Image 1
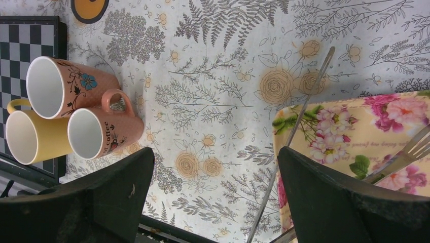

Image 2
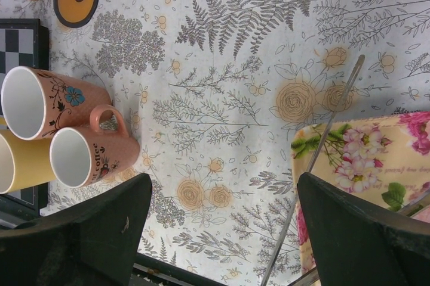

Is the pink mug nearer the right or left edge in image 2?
Left.
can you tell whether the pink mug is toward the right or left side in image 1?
Left.
